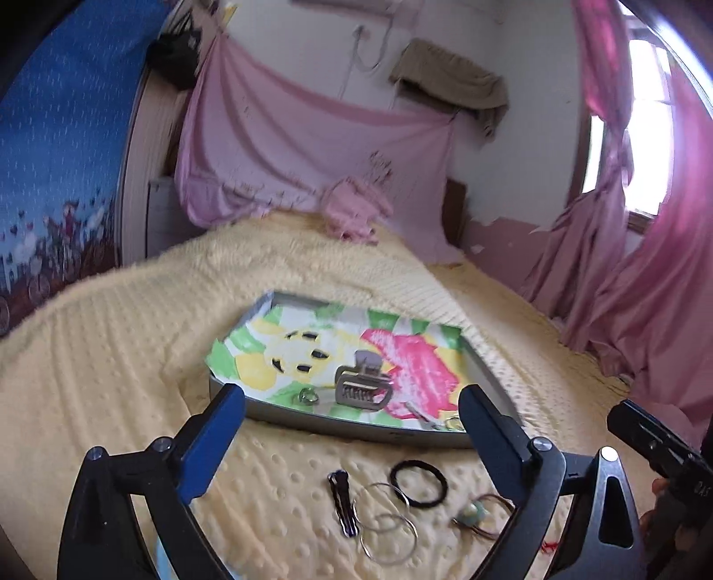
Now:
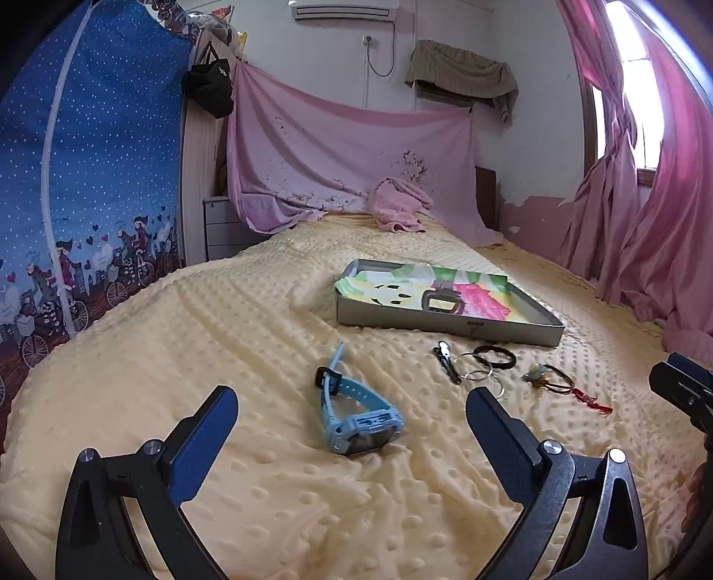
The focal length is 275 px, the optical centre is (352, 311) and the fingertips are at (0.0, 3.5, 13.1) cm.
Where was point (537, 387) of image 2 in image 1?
[467, 534]
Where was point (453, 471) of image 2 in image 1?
out of view
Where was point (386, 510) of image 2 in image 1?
out of view
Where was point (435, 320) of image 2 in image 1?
[341, 428]
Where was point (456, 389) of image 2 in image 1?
[346, 551]
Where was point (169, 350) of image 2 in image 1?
[16, 442]
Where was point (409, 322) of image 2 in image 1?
[305, 425]
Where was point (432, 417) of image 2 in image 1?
out of view
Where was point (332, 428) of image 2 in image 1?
out of view
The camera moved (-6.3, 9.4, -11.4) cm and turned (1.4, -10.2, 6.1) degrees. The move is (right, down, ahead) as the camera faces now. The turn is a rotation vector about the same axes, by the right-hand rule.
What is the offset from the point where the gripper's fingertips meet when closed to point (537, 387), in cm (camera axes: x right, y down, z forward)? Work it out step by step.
In image 1: (467, 534)
Lens distortion: too large to triangulate
Depth by eye ≈ 24.4 cm
Right of the camera ≈ 20.3 cm
Down from the camera ≈ 8.3 cm
From the fingertips = (right, down, depth) - fingertips = (20.3, 8.3, 24.4) - (0.0, 3.5, 13.1) = (20.3, 4.8, 11.3) cm
If I closed now, would that point be between the fingertips? no
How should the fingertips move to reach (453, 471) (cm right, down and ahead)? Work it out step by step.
In image 1: out of view, so can't triangulate
Depth by eye ≈ 16.1 cm
Right of the camera ≈ 7.1 cm
Down from the camera ≈ 11.3 cm
From the fingertips = (right, down, depth) - fingertips = (7.1, 11.3, 16.1) - (0.0, 3.5, 13.1) = (7.1, 7.8, 3.0) cm
If I closed now, would that point be between the fingertips? no
